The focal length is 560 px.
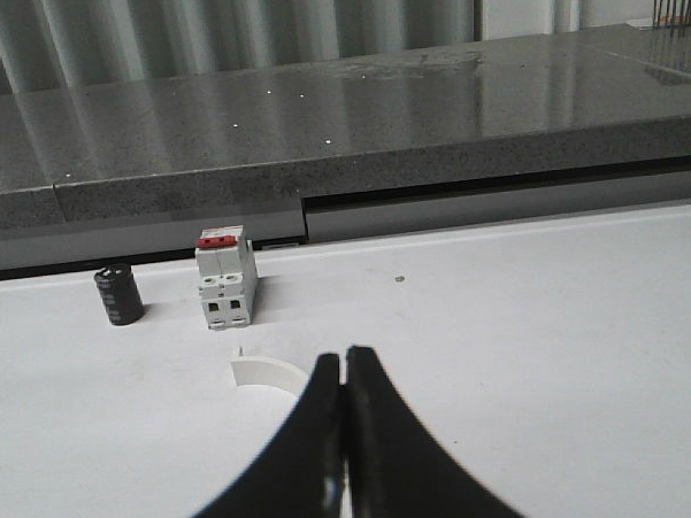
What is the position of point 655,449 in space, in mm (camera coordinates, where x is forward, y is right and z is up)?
(321, 172, -105)

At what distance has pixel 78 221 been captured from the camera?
56.3 centimetres

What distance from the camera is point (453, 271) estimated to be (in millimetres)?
513

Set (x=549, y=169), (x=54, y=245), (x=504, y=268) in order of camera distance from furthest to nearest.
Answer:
(x=54, y=245) > (x=549, y=169) > (x=504, y=268)

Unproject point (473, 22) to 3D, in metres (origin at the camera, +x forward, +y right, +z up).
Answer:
(1.127, 0.256, 0.475)

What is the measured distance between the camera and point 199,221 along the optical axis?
571mm

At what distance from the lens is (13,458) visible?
0.368m

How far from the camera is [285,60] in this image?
1215 millimetres

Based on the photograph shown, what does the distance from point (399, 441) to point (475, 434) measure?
0.931 ft

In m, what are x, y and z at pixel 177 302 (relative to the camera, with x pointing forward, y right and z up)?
(0.517, -0.153, -0.040)

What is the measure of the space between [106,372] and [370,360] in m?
0.385

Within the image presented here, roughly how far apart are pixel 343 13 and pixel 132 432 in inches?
39.80

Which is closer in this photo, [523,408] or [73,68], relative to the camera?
[523,408]

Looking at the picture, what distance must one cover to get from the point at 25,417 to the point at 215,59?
0.965 m

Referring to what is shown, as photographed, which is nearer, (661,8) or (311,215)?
(311,215)

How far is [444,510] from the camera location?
0.064m

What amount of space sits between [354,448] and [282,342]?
0.360m

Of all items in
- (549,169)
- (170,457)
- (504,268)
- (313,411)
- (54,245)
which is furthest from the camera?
(54,245)

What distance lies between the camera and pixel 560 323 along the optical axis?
431mm

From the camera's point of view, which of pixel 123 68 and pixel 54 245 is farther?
pixel 123 68

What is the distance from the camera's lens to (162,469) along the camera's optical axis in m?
0.347

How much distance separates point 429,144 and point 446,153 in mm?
19

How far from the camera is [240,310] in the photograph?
465mm
